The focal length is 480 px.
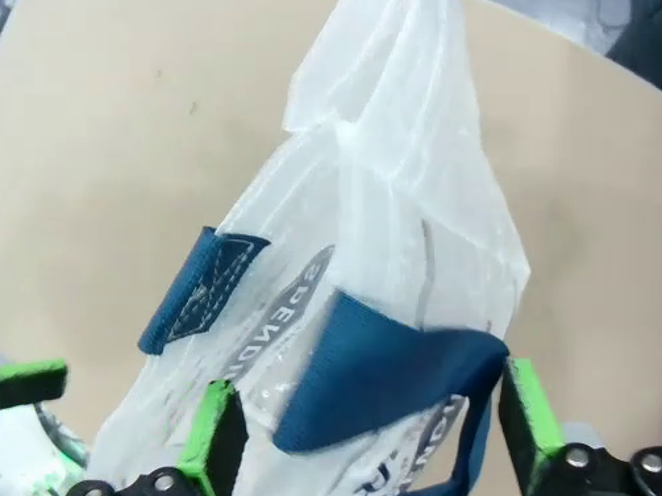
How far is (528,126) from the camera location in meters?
0.327

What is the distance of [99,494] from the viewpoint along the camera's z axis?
0.284ft

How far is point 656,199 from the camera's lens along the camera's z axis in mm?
307

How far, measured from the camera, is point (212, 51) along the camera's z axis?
15.11 inches

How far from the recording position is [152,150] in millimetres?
397

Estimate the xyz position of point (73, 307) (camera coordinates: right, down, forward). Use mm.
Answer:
(-253, 56, 419)

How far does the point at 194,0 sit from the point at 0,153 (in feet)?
0.927

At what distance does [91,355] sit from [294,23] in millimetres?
356

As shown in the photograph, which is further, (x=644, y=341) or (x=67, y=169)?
(x=67, y=169)

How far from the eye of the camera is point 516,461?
11.4cm

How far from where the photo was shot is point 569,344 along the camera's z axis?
0.323 metres

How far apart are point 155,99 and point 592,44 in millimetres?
1053

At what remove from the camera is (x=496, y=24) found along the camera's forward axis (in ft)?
1.077

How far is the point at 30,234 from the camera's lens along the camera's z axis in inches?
17.05

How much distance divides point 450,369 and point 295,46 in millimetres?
308

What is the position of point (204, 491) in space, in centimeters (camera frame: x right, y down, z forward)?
(-2.9, 5.6, 9.9)

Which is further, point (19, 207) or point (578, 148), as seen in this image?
point (19, 207)

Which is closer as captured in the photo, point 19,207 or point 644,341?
point 644,341

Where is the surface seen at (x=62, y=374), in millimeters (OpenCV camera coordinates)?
(-128, 59, 197)

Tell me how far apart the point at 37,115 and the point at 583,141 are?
51.9 centimetres

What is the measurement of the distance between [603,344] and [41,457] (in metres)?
0.726
